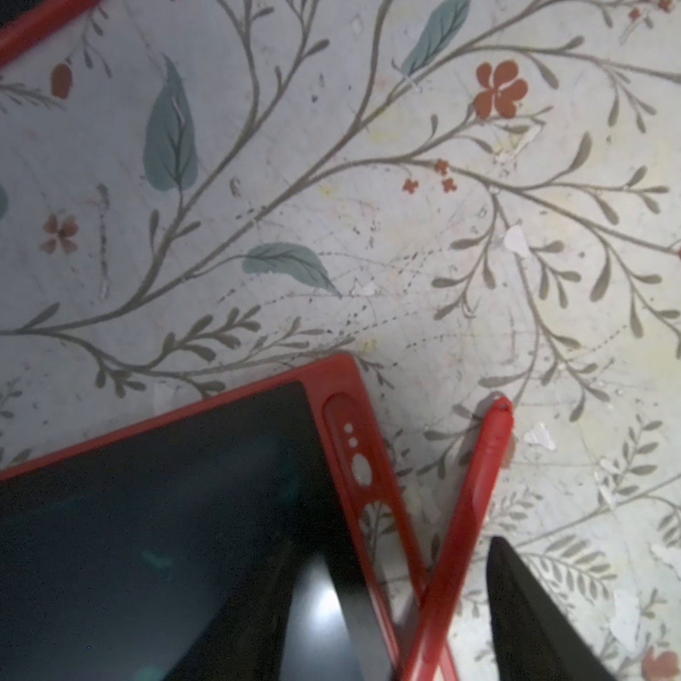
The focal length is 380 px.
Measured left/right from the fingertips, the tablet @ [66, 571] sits 8.5 cm to the left.
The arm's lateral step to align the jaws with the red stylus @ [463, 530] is 2.2 cm to the right.
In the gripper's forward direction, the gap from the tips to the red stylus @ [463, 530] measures 1.1 cm.
